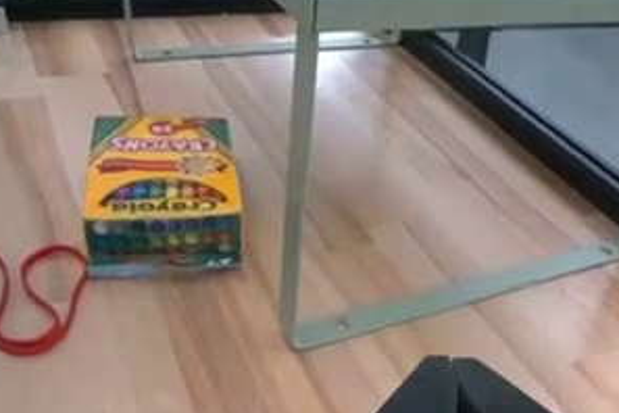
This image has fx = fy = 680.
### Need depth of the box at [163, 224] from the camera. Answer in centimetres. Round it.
32 centimetres.

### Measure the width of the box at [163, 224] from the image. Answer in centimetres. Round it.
7 centimetres.

